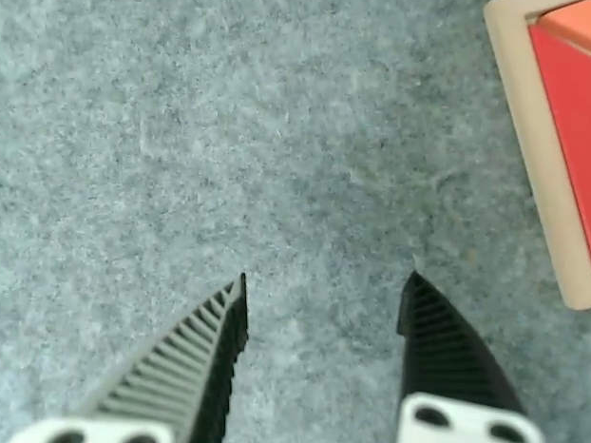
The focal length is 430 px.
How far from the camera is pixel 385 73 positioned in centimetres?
15.8

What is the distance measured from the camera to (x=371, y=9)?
0.517ft

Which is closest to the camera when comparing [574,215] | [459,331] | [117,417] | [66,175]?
[117,417]

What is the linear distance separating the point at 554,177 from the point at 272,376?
12.7 centimetres

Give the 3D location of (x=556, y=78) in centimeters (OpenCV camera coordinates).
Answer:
(9.2, -5.0, 15.2)

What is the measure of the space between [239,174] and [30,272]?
9.6 centimetres

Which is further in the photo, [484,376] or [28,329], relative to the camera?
[28,329]

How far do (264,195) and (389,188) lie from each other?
0.154ft

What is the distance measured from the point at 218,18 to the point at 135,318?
12.2 cm

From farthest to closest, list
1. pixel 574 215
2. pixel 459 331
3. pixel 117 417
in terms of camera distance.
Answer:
pixel 574 215 → pixel 459 331 → pixel 117 417

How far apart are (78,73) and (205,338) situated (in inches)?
5.12

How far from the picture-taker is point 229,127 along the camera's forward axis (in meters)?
0.165

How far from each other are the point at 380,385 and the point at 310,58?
0.126m

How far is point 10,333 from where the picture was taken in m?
0.178

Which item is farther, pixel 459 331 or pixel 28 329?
pixel 28 329

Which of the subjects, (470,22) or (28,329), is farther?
(28,329)

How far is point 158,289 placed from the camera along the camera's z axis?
171 millimetres

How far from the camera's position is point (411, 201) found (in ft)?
0.522

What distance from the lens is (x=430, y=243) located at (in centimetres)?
15.9

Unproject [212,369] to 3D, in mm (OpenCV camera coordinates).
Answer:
(-17, 30, 88)

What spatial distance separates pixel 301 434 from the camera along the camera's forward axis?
0.167 metres

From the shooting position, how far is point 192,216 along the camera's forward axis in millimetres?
169

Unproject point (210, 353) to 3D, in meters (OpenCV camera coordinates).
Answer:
(-0.018, 0.028, 0.092)
